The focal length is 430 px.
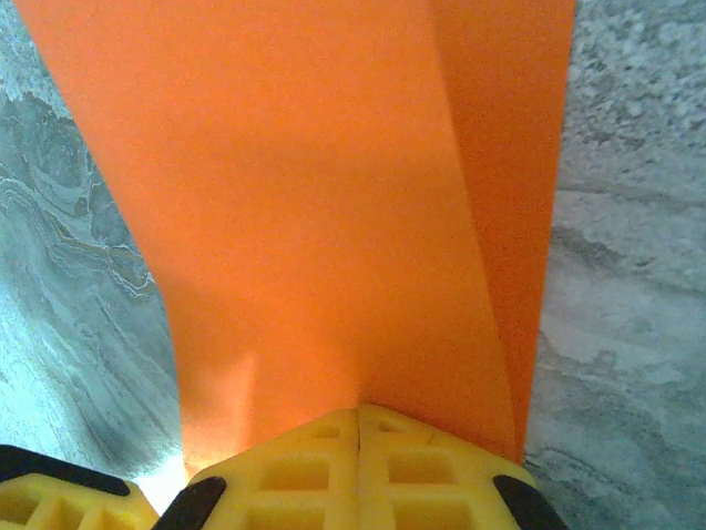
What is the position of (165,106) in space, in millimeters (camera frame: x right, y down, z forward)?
(-48, -40, 109)

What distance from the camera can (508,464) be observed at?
0.067 metres

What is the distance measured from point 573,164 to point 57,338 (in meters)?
0.196

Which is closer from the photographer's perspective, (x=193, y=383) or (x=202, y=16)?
(x=202, y=16)

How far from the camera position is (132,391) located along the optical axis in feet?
0.489

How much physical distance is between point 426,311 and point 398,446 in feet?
0.080

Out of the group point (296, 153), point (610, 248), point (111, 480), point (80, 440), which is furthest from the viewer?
point (80, 440)

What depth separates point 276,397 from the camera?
109mm

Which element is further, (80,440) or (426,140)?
(80,440)

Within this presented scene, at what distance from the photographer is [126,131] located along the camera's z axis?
0.123 m

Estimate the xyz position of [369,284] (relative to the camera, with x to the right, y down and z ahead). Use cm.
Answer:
(0.3, 0.4, 8.7)

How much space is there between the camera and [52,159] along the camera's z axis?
0.156m

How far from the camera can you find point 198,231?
0.112m

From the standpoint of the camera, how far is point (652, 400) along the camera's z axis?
64mm

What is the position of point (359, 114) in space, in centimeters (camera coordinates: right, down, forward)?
(0.1, -2.8, 7.9)

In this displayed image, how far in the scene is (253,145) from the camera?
9.5 centimetres

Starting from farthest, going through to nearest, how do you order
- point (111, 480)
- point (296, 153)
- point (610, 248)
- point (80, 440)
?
point (80, 440) > point (111, 480) > point (296, 153) > point (610, 248)

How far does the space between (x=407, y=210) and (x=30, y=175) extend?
16.4cm

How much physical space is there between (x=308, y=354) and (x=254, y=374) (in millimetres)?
21

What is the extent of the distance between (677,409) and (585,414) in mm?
12

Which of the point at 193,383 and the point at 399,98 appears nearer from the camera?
the point at 399,98

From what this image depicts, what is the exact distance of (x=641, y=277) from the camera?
0.206ft

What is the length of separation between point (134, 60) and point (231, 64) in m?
0.038
